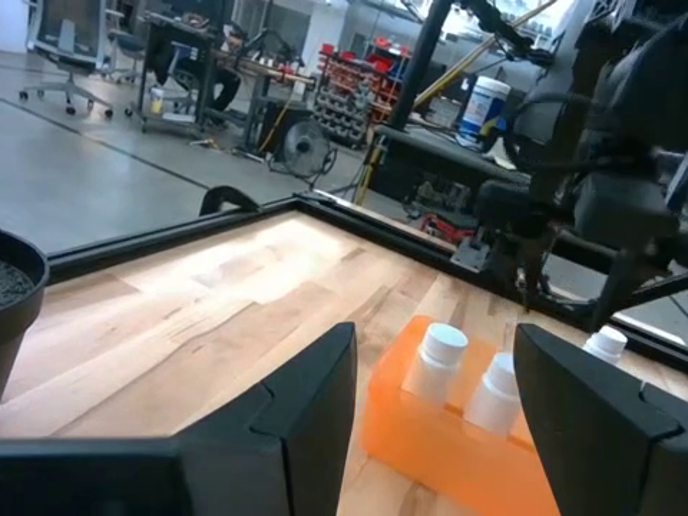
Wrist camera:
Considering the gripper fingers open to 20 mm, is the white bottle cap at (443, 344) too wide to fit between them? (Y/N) Y
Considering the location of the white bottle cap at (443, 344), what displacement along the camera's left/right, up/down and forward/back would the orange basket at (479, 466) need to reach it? left: 16 mm, up: 67 mm and forward: 80 mm
